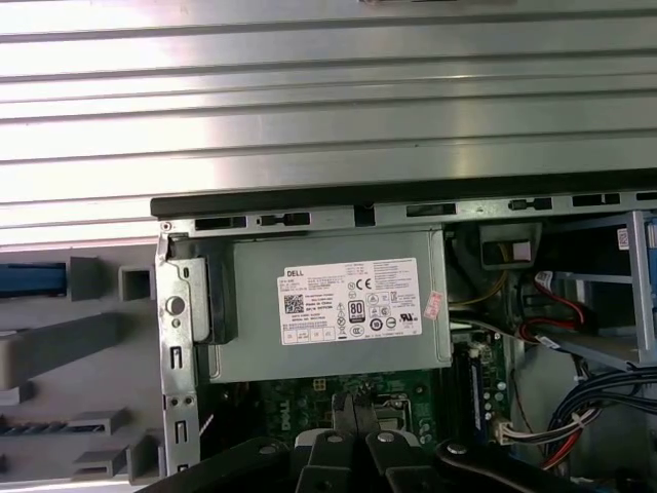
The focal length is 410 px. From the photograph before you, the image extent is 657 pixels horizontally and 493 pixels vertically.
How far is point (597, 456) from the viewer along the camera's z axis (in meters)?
0.375

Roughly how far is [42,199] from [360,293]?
13.16 inches

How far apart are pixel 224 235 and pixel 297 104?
0.218 meters

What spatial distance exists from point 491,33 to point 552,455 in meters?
0.381

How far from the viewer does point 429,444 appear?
1.177ft

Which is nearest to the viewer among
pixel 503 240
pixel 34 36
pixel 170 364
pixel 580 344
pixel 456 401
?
pixel 170 364

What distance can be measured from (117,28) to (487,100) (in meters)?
0.361

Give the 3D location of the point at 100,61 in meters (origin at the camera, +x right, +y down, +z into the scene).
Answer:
(-0.218, -0.181, 0.382)

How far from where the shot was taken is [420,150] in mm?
387

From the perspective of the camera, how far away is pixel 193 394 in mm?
208

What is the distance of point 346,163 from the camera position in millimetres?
386

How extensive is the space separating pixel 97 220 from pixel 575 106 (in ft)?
1.547

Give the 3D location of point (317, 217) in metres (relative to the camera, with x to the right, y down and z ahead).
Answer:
(-0.006, -0.018, 0.214)

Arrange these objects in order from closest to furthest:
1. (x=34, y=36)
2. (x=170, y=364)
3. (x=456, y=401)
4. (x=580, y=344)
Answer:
(x=170, y=364)
(x=580, y=344)
(x=456, y=401)
(x=34, y=36)

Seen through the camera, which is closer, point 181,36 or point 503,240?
point 503,240

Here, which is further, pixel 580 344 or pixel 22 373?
pixel 580 344

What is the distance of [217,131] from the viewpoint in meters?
0.384

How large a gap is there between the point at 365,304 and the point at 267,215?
0.072 metres

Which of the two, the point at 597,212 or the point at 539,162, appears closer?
the point at 597,212

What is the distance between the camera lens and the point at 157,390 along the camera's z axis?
0.369m

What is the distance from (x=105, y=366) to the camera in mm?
369

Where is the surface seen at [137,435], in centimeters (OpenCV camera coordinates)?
(-17.5, 16.8, 36.6)

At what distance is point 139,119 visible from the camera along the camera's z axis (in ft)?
1.254
